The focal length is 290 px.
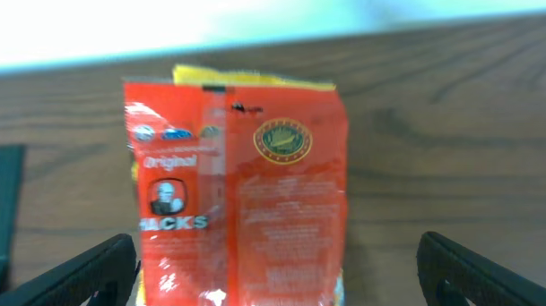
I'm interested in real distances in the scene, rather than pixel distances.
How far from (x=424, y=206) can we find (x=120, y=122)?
22.5 cm

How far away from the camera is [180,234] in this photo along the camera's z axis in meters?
0.128

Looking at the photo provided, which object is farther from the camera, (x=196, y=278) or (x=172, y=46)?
(x=172, y=46)

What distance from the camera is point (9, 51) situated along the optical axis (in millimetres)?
222

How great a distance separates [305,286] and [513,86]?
22.1cm

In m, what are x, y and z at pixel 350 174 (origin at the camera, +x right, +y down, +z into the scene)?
(0.054, 0.015, 0.204)

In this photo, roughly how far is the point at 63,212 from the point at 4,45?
141 millimetres

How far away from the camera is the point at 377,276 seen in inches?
7.41

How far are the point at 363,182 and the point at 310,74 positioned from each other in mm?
90

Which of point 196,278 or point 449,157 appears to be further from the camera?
point 449,157

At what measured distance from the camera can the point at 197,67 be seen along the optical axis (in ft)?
0.736

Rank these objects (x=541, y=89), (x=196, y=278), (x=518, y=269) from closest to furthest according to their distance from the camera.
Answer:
(x=196, y=278) < (x=518, y=269) < (x=541, y=89)

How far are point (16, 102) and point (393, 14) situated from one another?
0.987 feet

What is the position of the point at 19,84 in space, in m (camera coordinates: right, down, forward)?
(-0.196, -0.053, 0.222)

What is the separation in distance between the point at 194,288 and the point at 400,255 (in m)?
0.135

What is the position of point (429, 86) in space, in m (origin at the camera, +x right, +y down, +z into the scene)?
(0.119, -0.051, 0.220)

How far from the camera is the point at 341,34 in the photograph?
0.231 meters

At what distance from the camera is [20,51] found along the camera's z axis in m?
0.223

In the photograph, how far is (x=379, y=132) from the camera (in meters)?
0.211

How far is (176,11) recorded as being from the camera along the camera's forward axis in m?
0.221

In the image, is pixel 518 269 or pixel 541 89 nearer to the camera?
pixel 518 269

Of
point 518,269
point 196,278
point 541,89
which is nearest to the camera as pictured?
point 196,278

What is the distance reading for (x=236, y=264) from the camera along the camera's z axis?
0.127m
